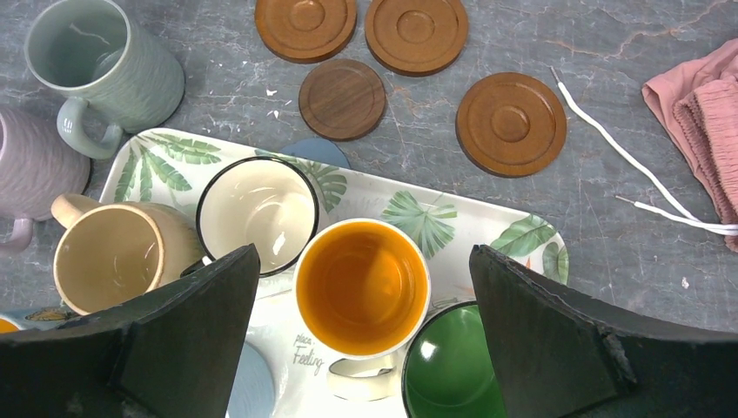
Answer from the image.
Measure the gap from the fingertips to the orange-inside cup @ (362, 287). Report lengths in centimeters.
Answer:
20.4 centimeters.
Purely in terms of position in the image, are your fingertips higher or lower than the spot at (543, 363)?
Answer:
Higher.
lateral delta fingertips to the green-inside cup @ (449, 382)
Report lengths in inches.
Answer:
Right: 2.9 inches.
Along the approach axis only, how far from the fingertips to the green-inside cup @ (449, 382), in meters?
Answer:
0.009 meters.
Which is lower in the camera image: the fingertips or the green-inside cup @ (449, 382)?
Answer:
The green-inside cup @ (449, 382).
